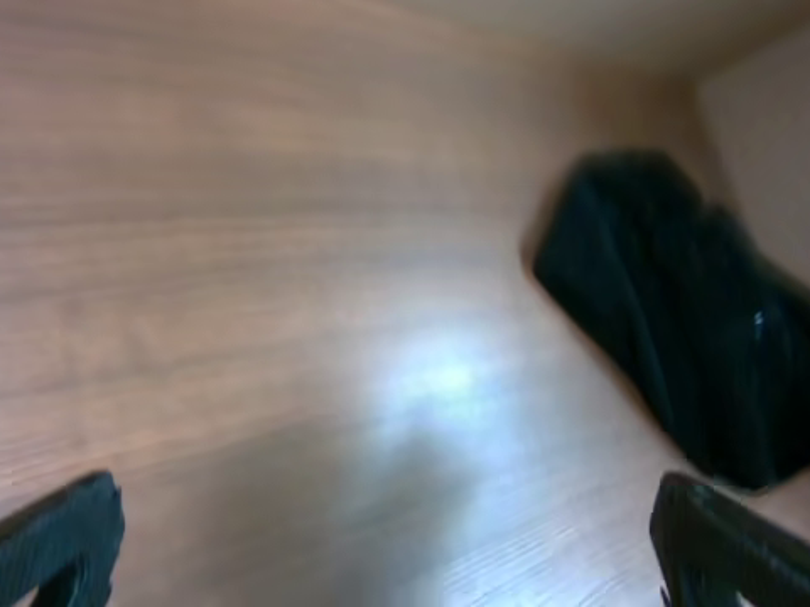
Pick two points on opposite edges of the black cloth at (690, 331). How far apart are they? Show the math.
Physical size ≈ 17.8 cm
Edges: (633, 380), (770, 265)
Apparent size = √((770 − 633)² + (380 − 265)²) = 179 px
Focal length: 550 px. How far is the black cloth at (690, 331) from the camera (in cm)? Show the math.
Distance = focal length × physical size / apparent size = 550 × 17.8 / 179 = 54.7 cm
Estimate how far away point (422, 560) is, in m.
0.39
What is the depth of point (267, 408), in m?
0.36
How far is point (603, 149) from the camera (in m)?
0.68
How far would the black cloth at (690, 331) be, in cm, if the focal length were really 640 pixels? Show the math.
Distance = focal length × physical size / apparent size = 640 × 17.8 / 179 = 63.6 cm
